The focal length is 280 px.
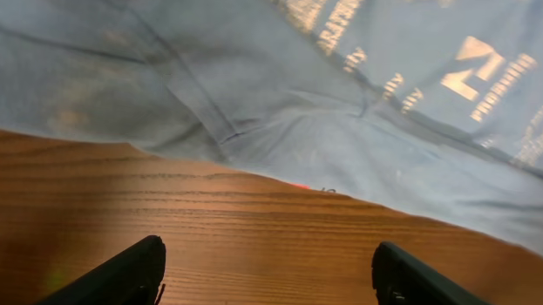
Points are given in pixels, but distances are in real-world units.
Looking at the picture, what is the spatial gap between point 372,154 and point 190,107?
0.489 ft

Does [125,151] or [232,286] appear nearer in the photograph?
[125,151]

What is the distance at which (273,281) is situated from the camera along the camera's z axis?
29.4 centimetres

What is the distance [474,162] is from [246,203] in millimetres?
214

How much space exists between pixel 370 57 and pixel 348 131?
0.055 meters

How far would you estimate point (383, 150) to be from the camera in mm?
235

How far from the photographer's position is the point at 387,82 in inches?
8.06

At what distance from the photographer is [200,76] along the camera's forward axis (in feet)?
0.590

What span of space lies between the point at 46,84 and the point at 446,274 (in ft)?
1.443

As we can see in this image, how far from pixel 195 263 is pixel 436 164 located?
0.778 ft

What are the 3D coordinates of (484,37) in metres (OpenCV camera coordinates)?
(0.153, -0.082, 0.201)

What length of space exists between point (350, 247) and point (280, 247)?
75 mm

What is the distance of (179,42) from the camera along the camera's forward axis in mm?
168

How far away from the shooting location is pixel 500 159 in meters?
0.265

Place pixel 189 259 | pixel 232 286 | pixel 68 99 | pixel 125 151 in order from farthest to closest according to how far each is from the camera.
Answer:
pixel 232 286 > pixel 189 259 > pixel 125 151 > pixel 68 99

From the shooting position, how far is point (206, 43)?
0.561ft

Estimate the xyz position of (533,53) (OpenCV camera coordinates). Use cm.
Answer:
(20.1, -7.6, 21.5)

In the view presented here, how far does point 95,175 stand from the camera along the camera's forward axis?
7.91 inches

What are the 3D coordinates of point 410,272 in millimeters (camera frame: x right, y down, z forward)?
(36, 31, 72)

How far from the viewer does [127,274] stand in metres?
0.072

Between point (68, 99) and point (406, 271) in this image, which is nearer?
point (406, 271)

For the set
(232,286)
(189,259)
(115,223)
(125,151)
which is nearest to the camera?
(125,151)

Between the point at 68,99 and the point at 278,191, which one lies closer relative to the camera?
the point at 68,99
